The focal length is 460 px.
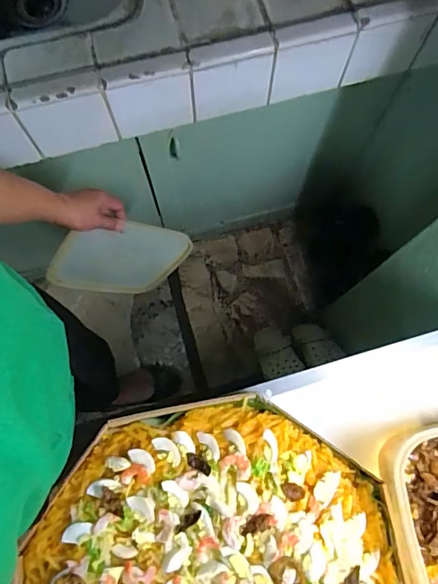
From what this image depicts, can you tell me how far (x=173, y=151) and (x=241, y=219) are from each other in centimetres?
48.7

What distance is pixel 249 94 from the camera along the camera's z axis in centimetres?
64.5

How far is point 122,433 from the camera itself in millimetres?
524

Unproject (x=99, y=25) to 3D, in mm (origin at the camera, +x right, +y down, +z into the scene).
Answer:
(-153, -343, 597)

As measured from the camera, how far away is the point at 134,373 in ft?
4.184

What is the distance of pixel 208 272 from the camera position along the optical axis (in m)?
1.359

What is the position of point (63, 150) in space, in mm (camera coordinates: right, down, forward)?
(-223, -203, 665)

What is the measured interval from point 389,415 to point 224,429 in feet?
0.671

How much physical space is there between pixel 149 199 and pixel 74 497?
0.667 m

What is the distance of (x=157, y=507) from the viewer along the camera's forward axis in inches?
19.43

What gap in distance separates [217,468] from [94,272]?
1.442 ft

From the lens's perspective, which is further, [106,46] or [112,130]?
[112,130]

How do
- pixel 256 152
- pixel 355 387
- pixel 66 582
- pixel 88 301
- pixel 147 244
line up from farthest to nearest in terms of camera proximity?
pixel 88 301 → pixel 256 152 → pixel 147 244 → pixel 355 387 → pixel 66 582

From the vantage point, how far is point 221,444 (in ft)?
1.679

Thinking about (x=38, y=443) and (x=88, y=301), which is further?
(x=88, y=301)

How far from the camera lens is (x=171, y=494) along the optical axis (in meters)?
0.494

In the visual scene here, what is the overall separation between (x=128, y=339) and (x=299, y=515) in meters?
0.887

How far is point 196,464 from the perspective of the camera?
507mm

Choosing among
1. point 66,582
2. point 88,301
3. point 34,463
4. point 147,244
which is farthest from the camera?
point 88,301

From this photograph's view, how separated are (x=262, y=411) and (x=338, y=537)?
5.90 inches

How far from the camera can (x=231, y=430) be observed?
1.681ft

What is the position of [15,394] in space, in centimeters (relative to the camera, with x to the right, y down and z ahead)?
(-12.5, 6.3, 28.5)

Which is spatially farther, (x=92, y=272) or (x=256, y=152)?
(x=256, y=152)
